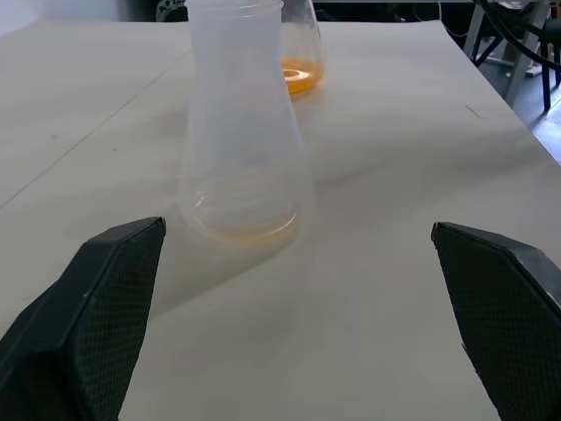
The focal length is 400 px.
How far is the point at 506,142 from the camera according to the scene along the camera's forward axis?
361 mm

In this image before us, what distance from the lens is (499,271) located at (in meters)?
0.075

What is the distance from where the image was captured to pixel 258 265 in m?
0.225

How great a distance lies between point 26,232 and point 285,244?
17.0 centimetres

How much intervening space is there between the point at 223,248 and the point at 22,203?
16.2 cm

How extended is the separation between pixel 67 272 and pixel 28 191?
0.902ft

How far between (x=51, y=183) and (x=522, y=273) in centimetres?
32.2

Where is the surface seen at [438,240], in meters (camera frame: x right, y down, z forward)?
(0.040, 0.008, 0.103)

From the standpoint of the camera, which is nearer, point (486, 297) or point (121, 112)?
point (486, 297)

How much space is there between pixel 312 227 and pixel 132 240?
18.2 cm

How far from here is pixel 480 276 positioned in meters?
0.081

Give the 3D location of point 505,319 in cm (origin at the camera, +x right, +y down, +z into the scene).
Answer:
(4.1, 2.0, 7.3)

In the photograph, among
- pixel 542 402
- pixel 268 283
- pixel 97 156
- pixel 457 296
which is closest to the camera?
pixel 542 402

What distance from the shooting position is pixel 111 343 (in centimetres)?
6.7

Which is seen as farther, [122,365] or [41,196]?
[41,196]

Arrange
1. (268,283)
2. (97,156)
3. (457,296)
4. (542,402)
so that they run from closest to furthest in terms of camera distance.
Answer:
(542,402)
(457,296)
(268,283)
(97,156)

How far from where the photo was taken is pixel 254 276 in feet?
0.717

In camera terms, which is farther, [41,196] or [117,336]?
[41,196]

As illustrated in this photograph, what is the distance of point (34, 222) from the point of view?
0.264m

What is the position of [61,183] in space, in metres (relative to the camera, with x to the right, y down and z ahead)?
(-0.169, -0.021, 0.303)

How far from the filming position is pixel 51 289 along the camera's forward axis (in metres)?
0.063

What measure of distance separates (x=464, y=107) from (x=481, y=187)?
16.6 centimetres

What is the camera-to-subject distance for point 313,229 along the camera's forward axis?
25.2 centimetres
